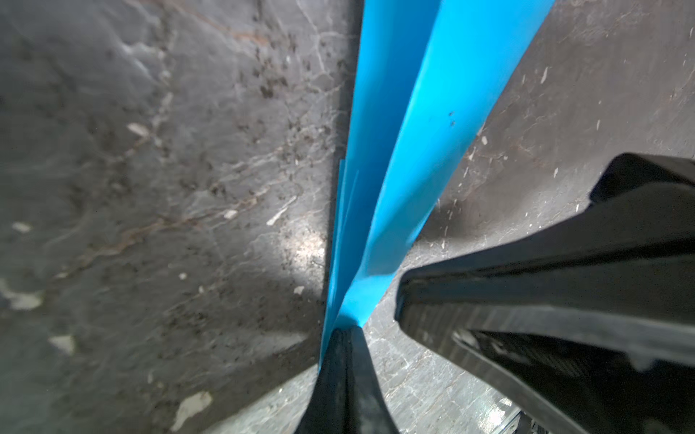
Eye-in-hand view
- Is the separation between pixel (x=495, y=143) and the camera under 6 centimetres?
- no
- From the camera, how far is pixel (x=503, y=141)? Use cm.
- 11.5 centimetres
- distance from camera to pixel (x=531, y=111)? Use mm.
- 120 millimetres
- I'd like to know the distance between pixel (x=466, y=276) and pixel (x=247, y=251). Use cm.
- 6.0 centimetres
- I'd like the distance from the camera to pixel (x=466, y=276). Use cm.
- 6.3 centimetres
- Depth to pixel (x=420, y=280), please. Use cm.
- 6.6 centimetres
